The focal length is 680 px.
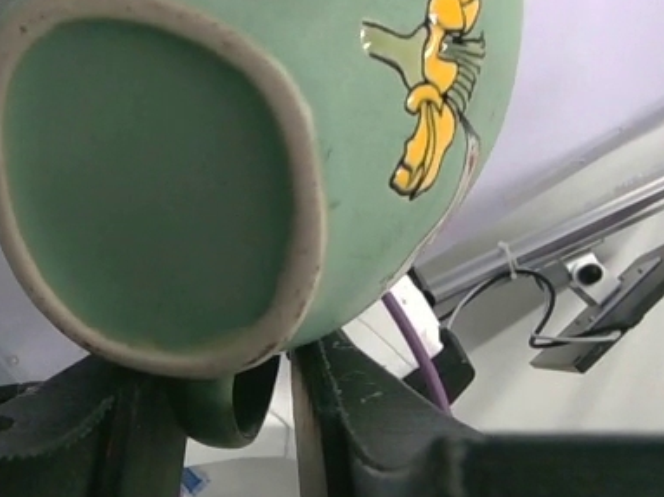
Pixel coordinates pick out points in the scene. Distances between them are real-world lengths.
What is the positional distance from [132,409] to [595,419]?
1.119m

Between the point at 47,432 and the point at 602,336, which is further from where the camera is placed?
the point at 602,336

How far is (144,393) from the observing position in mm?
90

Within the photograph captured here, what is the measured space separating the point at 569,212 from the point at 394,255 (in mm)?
844

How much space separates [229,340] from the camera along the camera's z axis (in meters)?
0.078

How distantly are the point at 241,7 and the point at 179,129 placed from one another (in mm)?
13

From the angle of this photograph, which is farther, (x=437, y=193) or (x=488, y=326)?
(x=488, y=326)

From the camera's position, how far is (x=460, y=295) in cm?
78.3

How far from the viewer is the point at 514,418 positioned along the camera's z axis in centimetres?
103.3

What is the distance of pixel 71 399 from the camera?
0.083 m

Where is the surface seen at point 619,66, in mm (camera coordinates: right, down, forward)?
(323, -206, 785)

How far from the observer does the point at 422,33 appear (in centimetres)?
8.0

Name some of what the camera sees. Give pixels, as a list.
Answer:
- loop handle (229,407)

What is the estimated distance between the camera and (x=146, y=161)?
6.8cm

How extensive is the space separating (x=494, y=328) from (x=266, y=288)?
2.943 ft

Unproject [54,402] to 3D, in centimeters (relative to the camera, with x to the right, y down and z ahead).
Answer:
(-3.4, 1.9, 8.1)

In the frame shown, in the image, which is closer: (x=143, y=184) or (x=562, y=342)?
(x=143, y=184)

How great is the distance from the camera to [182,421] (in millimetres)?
110
